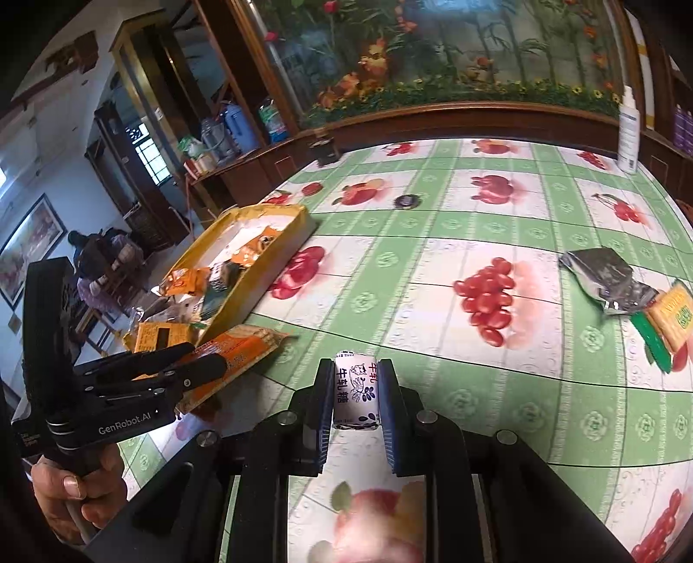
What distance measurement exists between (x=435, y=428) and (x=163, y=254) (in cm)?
409.8

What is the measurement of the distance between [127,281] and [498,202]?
11.785 feet

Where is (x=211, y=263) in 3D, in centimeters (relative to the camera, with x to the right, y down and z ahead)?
(-23.8, -5.7, 39.8)

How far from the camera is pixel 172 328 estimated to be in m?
0.264

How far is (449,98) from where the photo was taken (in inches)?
34.25

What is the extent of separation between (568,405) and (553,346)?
4.6 cm

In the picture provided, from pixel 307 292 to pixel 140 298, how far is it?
3266mm

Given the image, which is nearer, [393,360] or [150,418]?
[150,418]

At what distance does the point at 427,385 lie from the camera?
169 millimetres

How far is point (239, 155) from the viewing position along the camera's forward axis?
144.6 centimetres

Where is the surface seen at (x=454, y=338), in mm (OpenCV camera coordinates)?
(74, 30, 185)

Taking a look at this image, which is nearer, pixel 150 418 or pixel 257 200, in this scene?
pixel 150 418

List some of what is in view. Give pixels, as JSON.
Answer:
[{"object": "yellow biscuit pack", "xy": [671, 318]}, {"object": "silver pack", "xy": [607, 277]}]

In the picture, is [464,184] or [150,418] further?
[464,184]

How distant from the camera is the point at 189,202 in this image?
194.3cm

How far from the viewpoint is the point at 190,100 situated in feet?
4.526

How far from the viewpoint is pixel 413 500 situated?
120 millimetres

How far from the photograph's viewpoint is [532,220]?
9.49 inches
